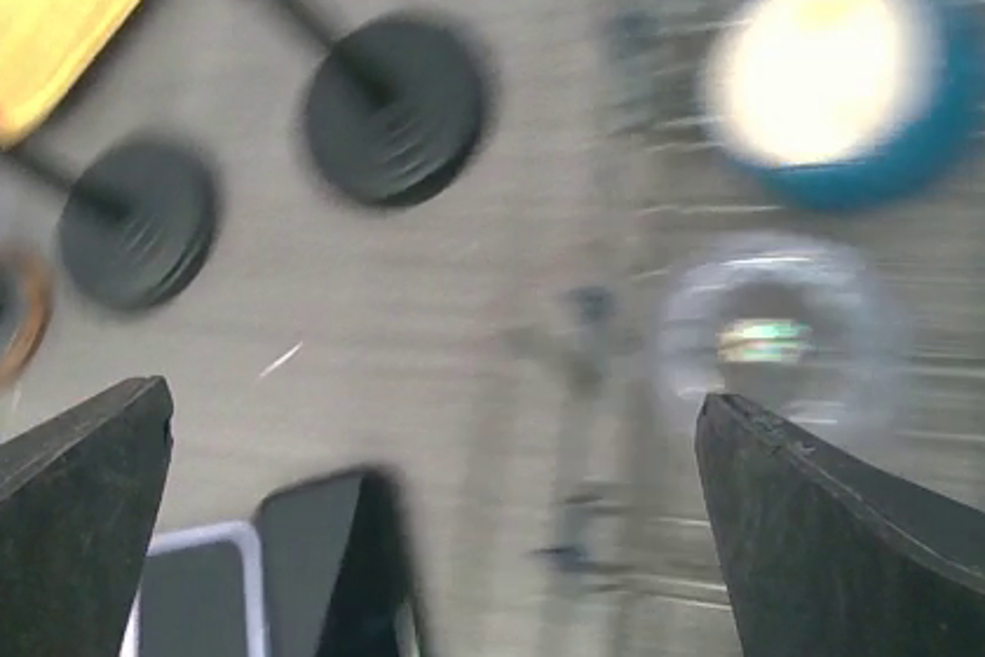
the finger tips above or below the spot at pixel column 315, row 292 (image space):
below
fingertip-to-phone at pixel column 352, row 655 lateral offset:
left 3.9 centimetres
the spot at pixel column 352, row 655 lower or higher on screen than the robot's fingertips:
lower
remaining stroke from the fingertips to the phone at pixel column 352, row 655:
5.6 centimetres
